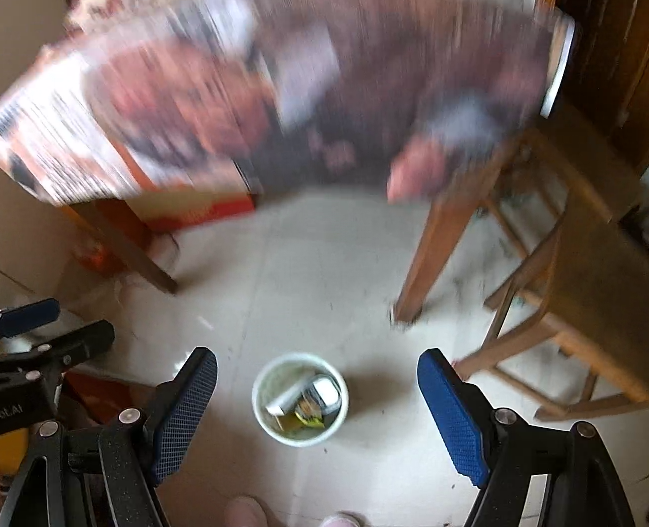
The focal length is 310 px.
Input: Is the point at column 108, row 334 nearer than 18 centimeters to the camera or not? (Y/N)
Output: Y.
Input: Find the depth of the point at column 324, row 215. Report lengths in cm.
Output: Close to 94 centimeters.
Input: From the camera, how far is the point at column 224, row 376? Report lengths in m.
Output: That's 0.73 meters.
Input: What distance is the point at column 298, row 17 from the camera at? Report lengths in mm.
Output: The point at column 298, row 17 sits about 149 millimeters away.
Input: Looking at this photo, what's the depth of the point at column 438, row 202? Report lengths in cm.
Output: Close to 29 centimeters.
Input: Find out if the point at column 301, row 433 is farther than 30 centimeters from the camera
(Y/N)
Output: Y.
